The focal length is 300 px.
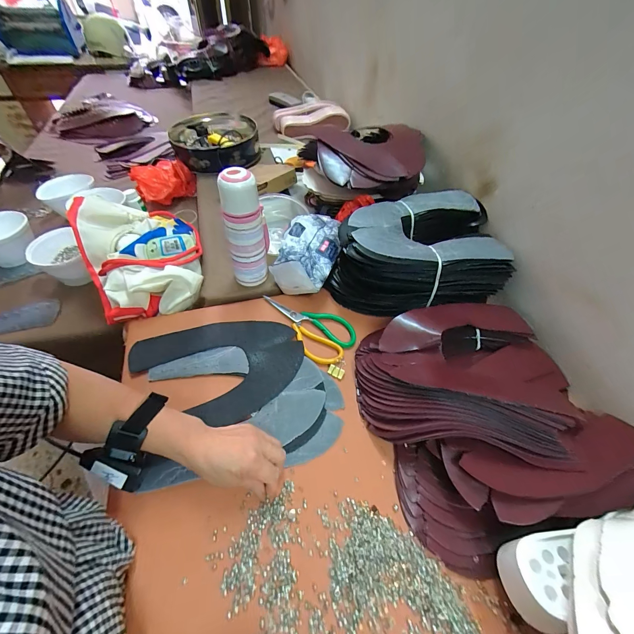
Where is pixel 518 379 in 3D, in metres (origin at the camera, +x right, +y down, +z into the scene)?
(0.309, 0.096, 0.463)

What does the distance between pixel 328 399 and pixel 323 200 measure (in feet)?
1.440

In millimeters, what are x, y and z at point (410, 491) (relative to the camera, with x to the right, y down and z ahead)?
(121, 225, 390)

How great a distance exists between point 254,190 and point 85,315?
46.2 centimetres

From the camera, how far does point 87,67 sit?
156.7 centimetres

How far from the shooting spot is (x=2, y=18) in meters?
1.483

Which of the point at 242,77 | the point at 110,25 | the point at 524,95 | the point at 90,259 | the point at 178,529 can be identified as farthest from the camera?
the point at 110,25

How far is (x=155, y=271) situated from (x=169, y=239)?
0.083m

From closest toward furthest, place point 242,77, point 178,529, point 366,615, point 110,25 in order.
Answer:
point 366,615, point 178,529, point 242,77, point 110,25

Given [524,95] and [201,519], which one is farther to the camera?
[524,95]

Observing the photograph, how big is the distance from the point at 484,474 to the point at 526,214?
437 millimetres

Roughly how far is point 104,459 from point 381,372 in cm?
36.6

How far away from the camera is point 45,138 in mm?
1105

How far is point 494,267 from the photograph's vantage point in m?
0.516

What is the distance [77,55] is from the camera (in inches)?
62.88

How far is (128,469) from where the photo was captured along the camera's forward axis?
344 millimetres

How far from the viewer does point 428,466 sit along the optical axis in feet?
1.322

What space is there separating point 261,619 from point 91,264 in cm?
60.5

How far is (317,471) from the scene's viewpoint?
41.1cm

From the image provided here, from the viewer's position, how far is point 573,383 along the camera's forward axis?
0.479 metres

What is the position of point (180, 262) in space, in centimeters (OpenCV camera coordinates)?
(-26.8, -10.6, 59.2)

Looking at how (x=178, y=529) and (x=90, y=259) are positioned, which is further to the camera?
(x=90, y=259)

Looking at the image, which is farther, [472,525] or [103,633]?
[472,525]
